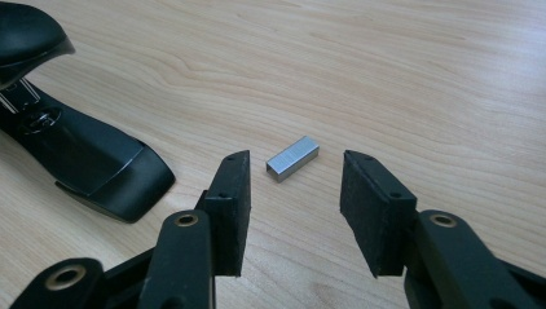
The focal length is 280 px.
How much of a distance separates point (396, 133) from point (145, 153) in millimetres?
170

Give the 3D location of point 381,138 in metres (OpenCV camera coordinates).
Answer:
(0.076, -0.011, 0.197)

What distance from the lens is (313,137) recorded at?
19.9cm

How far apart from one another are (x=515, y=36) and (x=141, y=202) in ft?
1.198

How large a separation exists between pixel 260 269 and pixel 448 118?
174 mm

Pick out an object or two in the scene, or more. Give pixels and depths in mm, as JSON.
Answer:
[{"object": "staples", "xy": [293, 157], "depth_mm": 177}, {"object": "stapler", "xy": [82, 155], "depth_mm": 175}]

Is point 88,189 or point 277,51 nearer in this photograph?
point 88,189

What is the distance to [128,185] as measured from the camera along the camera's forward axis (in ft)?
0.538

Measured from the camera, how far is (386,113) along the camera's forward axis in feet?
0.699

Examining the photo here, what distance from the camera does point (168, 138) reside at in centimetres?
20.2

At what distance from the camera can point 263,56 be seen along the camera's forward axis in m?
0.265

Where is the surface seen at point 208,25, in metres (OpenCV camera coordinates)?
(-0.070, -0.141, 0.306)

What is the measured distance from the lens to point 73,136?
18.6cm

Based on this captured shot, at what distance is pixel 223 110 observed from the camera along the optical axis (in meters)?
0.219

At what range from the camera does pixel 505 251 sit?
146 mm

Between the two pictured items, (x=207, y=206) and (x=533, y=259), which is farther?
(x=533, y=259)

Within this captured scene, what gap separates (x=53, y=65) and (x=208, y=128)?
18.4 cm

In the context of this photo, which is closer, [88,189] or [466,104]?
[88,189]
